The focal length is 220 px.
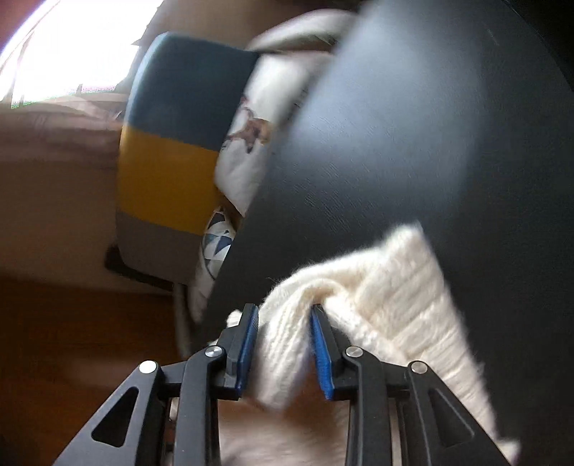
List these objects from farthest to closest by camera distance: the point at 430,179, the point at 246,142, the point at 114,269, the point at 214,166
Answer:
1. the point at 114,269
2. the point at 214,166
3. the point at 246,142
4. the point at 430,179

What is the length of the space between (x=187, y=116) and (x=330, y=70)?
59.7 centimetres

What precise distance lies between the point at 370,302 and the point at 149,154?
82.7 cm

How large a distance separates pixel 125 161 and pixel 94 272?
97.4 centimetres

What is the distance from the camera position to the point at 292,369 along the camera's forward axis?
91 mm

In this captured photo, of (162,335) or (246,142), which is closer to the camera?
(246,142)

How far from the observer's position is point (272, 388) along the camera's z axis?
0.088 metres

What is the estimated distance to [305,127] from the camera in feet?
0.663

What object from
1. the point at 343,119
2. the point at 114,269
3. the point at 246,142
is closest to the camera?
the point at 343,119

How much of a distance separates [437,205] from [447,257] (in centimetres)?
2.8

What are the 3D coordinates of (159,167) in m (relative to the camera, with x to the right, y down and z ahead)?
(-0.450, -0.303, 0.671)

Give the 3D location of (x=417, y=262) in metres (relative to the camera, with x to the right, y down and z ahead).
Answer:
(0.070, 0.007, 0.100)

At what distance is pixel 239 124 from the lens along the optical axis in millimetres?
522

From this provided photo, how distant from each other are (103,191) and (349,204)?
121.0 centimetres

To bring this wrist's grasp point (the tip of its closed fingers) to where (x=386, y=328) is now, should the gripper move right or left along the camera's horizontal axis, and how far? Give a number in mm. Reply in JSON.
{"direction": "right", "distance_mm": 55}

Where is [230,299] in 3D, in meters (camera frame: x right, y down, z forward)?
(-0.082, 0.078, 0.333)

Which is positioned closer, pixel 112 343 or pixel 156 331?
pixel 112 343

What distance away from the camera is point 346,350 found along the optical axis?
0.246 ft

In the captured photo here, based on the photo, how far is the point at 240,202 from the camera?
59.1 cm

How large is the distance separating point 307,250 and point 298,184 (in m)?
0.067

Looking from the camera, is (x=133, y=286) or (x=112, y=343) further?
(x=133, y=286)

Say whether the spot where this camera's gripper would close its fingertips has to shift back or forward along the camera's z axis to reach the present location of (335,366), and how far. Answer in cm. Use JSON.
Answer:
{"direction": "back", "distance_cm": 6.1}

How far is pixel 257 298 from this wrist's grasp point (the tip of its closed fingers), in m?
0.131

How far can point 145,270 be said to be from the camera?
1.019 m

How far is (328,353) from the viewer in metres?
0.073

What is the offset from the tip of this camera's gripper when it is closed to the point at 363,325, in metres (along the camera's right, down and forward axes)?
(0.040, 0.001, -0.028)

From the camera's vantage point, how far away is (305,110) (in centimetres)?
20.3
